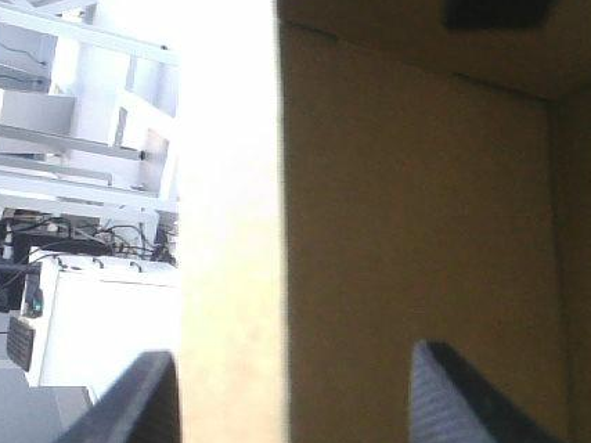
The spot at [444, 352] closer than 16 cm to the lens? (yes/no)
yes
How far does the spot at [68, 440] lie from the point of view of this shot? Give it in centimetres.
9 cm
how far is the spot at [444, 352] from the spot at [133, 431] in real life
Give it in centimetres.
5 cm
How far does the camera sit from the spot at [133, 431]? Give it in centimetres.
9 cm
